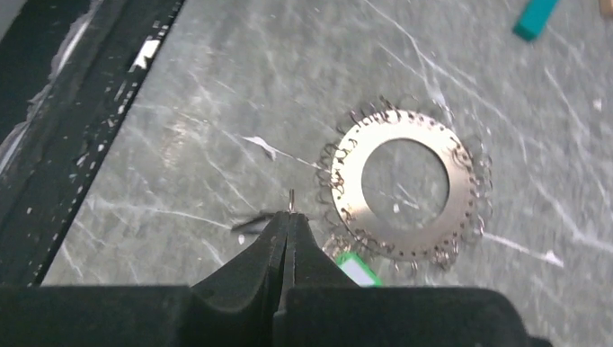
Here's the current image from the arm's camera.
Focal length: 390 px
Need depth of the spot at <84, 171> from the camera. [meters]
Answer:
approx. 0.325 meters
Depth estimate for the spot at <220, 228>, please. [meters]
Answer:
approx. 0.334 meters
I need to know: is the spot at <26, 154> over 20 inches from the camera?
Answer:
no
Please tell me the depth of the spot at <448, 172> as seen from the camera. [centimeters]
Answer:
approx. 37.3 centimeters
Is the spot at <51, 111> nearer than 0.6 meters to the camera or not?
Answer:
yes
